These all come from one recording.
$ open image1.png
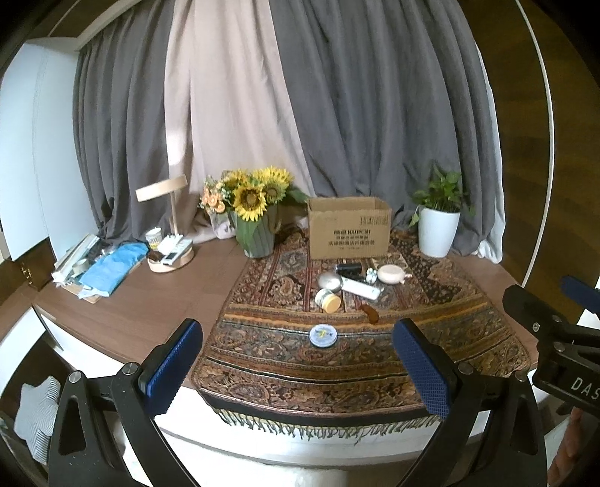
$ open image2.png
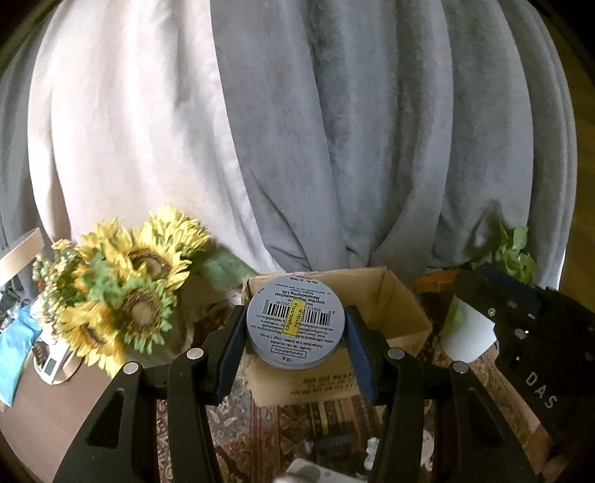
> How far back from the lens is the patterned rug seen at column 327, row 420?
26.2 cm.
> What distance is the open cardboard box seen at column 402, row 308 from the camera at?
30.4 cm.
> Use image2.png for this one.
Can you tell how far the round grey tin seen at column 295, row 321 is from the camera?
9.6 cm.
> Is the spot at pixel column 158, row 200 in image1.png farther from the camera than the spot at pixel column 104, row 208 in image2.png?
Yes.
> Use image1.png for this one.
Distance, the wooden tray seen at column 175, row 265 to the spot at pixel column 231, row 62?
69.1 cm.
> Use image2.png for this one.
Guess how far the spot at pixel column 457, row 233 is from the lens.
36.1 cm.
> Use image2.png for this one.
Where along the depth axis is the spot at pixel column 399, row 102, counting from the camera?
25.6 cm.
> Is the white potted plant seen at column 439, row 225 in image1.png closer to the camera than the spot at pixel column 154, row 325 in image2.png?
No.
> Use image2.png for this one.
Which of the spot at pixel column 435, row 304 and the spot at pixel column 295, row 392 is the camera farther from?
The spot at pixel column 435, row 304.
